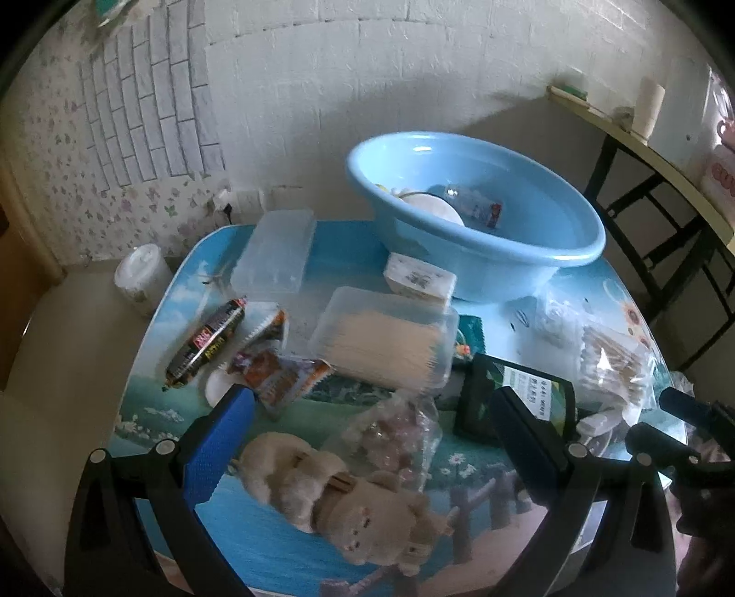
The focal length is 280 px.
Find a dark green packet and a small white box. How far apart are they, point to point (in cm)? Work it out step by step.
Dark green packet: pixel (547, 394), depth ~ 16.2 cm
Small white box: pixel (414, 278), depth ~ 18.1 cm
Difference across the image ~ 12.4 cm
Depth difference = 18.1 - 16.2 = 1.9 cm
Total distance = sqrt(difference across the image**2 + depth difference**2) = sqrt(12.4**2 + 1.9**2) = 12.5 cm
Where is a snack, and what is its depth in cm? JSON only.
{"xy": [200, 349], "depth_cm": 18.2}
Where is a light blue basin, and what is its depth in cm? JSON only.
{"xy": [550, 228], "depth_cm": 26.1}
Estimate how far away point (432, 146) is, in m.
0.30
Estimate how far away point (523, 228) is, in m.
0.29
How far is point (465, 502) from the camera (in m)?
0.14
